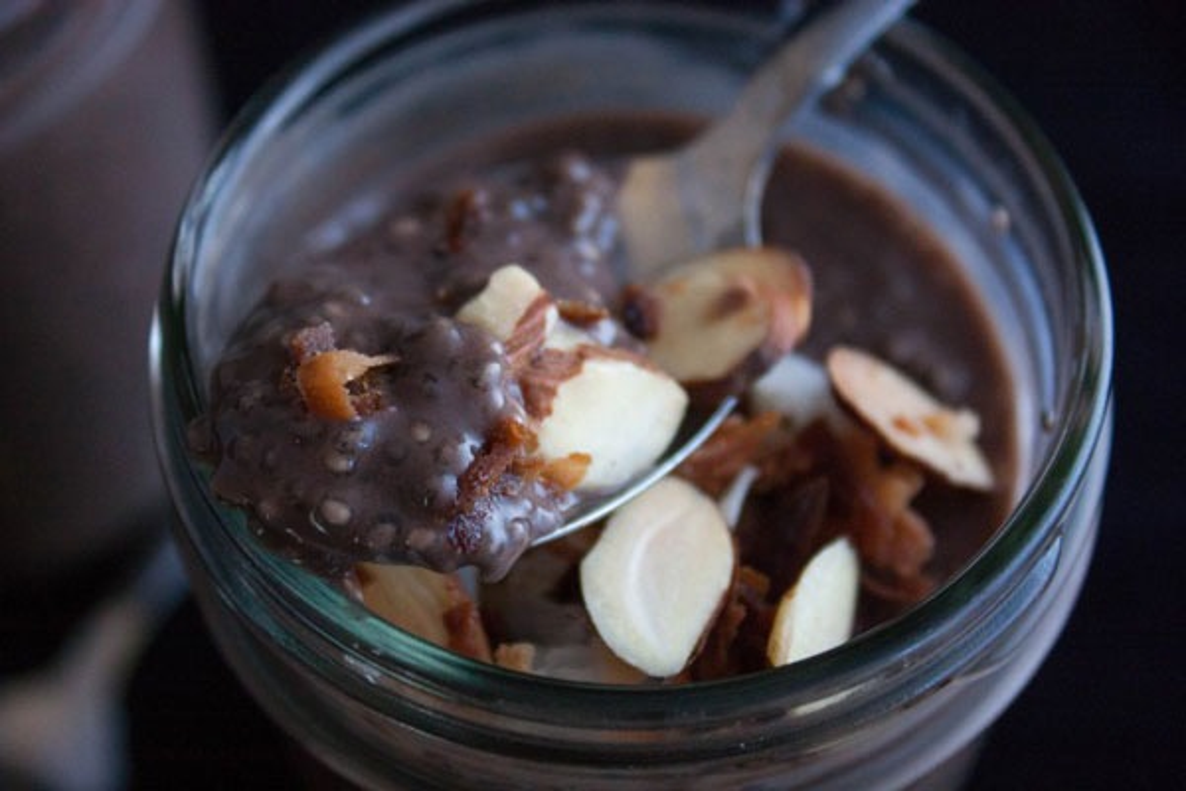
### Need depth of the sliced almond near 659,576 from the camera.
approximately 22.7 centimeters

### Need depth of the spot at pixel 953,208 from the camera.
approximately 27.0 centimeters

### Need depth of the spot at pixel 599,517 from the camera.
approximately 22.8 centimeters

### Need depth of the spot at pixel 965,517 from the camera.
approximately 24.5 centimeters

